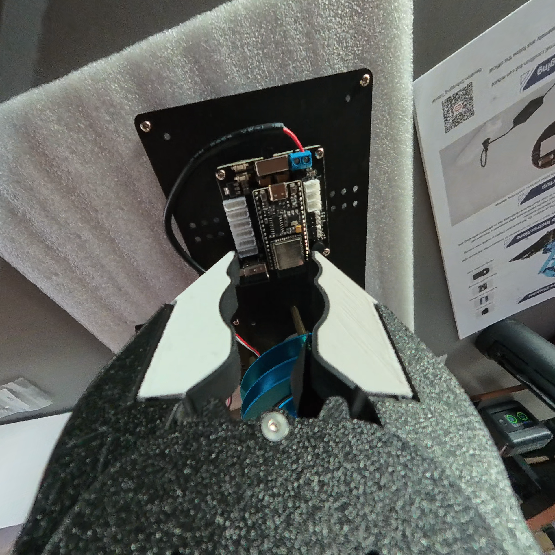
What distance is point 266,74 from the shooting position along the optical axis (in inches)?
4.97

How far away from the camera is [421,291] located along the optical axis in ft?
0.777

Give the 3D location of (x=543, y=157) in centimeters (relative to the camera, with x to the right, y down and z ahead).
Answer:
(20.5, -9.2, 18.0)

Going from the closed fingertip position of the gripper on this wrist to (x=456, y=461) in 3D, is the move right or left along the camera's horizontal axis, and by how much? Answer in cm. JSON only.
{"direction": "right", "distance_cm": 3.9}

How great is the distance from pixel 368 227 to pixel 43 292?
0.818 feet

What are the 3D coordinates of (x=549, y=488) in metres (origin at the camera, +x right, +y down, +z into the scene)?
(1.186, 0.920, 1.013)

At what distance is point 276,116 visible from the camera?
0.130 m

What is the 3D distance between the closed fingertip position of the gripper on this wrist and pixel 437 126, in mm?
139

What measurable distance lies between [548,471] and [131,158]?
7.237 feet

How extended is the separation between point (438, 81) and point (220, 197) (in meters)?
0.152

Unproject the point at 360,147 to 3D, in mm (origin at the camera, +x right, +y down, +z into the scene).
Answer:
(51, -81, 145)

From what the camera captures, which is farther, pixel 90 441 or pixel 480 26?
pixel 480 26

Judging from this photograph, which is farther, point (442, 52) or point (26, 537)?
point (442, 52)

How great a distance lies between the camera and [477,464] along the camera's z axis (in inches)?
1.92

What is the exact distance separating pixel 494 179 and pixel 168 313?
250 mm

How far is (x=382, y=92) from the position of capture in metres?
0.139

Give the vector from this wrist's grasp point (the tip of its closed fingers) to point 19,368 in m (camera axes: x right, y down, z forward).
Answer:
(-0.228, 0.096, 0.054)

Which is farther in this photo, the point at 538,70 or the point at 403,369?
the point at 538,70

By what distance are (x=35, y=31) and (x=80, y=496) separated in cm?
18.3

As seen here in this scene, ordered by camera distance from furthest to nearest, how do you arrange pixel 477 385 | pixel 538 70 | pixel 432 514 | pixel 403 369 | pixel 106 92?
pixel 477 385 > pixel 538 70 > pixel 106 92 > pixel 403 369 > pixel 432 514

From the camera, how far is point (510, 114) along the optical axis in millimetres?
160

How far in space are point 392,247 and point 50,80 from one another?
0.237m

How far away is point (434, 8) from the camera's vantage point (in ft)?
0.411

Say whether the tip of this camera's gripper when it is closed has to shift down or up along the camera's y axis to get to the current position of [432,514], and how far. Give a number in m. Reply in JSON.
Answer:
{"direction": "down", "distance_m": 0.056}

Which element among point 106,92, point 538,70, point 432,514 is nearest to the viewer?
point 432,514

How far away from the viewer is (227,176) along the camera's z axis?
0.127 metres

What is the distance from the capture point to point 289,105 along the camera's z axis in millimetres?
128
